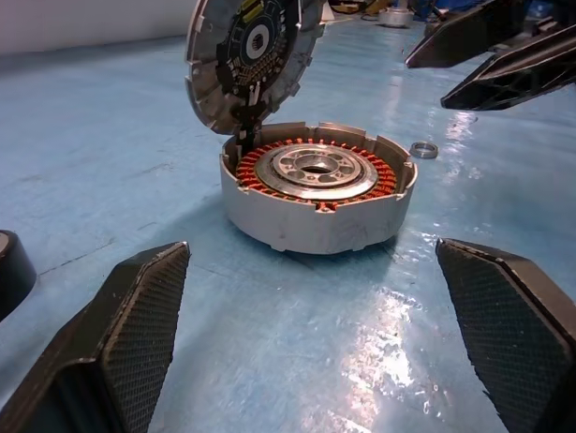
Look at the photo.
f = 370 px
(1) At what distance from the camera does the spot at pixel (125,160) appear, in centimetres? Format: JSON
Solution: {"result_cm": 23.8}
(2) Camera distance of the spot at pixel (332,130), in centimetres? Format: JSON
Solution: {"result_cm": 21.0}
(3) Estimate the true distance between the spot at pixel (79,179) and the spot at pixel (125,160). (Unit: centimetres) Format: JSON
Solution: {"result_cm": 3.3}
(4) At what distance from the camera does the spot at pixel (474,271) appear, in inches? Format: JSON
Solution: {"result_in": 3.4}
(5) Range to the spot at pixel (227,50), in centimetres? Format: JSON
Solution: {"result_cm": 14.9}
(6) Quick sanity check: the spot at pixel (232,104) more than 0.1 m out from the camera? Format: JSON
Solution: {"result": true}
